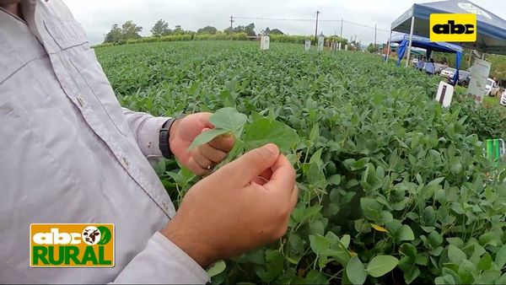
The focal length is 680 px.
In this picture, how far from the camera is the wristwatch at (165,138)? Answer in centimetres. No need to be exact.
107
